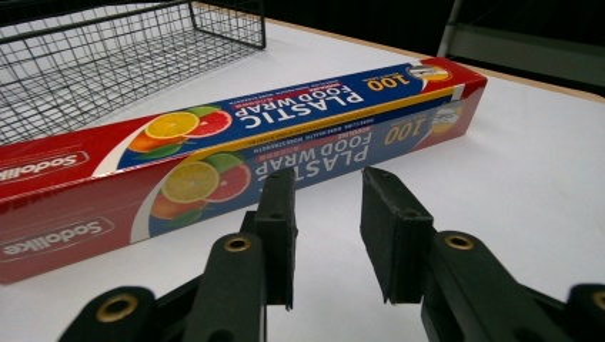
Q1. quick check: the box seen at column 236, row 153 or point column 40, row 118 closer to cam?
A1. Looks like the box seen at column 236, row 153.

Q2. How far is point column 160, row 230 from where the picture was taken?
A2. It's about 18.7 centimetres away.

Q3. How far does point column 304, row 43 lie from the point of view of this shot?
A3. Somewhere near 44.5 centimetres.

Q4. Say which is nearer to the lens: point column 520, row 121 or point column 306, row 207.
A4. Going with point column 306, row 207.

Q5. What's the z-distance of point column 286, row 89 from the camera?
A5. 22.4 centimetres from the camera.

Q6. Along the viewing direction, how far away is point column 314, row 96?
A6. Close to 21.5 centimetres.

